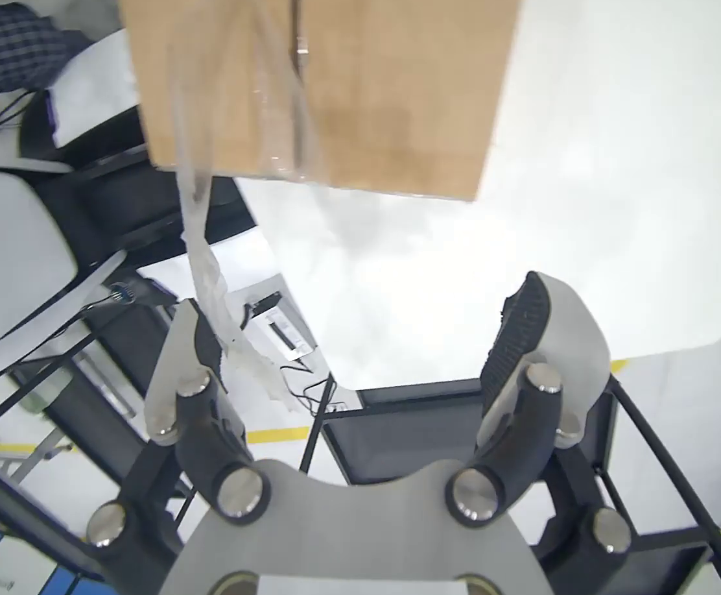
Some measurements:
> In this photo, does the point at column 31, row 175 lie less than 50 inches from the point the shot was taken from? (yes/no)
Yes
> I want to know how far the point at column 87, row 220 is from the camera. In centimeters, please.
59.0 centimeters from the camera.
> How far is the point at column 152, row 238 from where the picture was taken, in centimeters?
Depth: 73.0 centimeters.
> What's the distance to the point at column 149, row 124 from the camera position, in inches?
That's 8.0 inches.
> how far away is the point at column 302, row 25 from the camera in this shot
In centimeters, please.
I'd estimate 15.9 centimeters.
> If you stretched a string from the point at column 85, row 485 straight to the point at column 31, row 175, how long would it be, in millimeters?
My estimate is 2428 millimeters.
